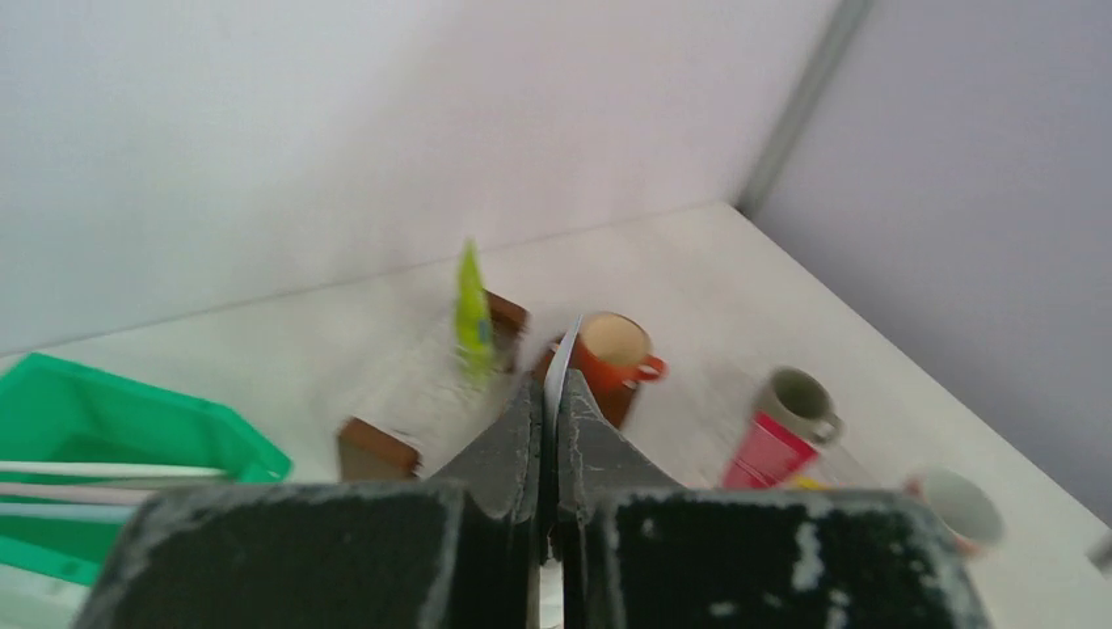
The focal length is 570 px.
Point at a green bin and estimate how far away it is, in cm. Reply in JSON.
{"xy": [87, 416], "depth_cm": 40.8}
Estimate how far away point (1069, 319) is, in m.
0.614
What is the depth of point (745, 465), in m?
0.403
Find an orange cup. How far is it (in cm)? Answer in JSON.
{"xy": [619, 363], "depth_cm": 49.9}
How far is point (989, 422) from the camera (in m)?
0.703
